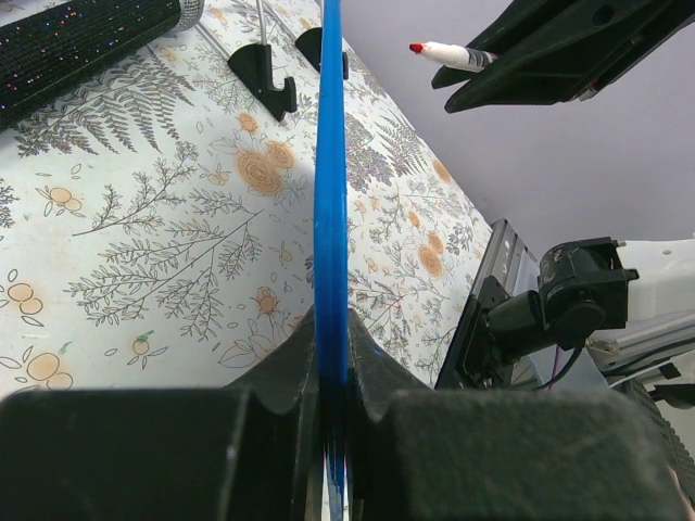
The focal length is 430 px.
Depth ordering question: the spot at pixel (420, 360) in front of the spot at pixel (620, 338) relative to the camera? -> Yes
From the camera, how far is the spot at pixel (176, 112) in centimetres? Just the number. -> 31.8
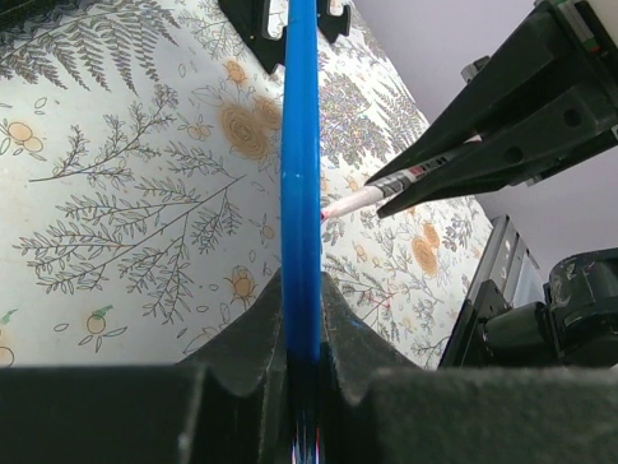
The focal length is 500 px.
Depth ordering question: the spot at pixel (516, 139) in front of the spot at pixel (395, 321) relative to the camera? -> Yes
From the camera, how far is the spot at pixel (43, 307) in centimetres? Just the number. -> 19.8
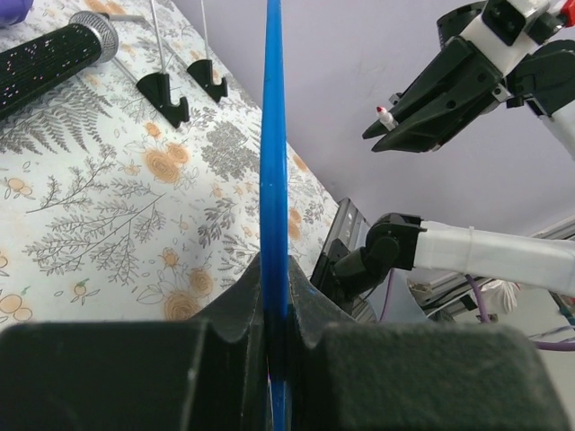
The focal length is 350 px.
Depth ordering question: the spot at pixel (200, 123) in front of the spot at pixel (435, 205) relative to the camera? -> Yes
From the camera, how far is the spot at pixel (214, 298) in centimetres? Just the number. -> 34.6
